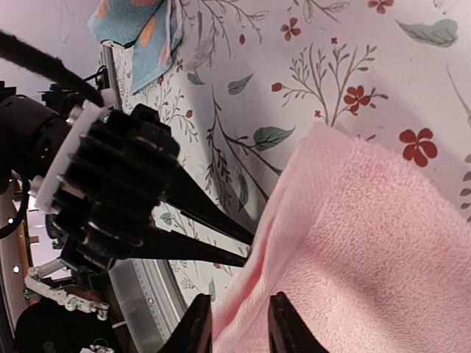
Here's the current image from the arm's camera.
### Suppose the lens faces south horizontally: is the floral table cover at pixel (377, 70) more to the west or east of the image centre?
West

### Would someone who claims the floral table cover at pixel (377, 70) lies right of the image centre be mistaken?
No

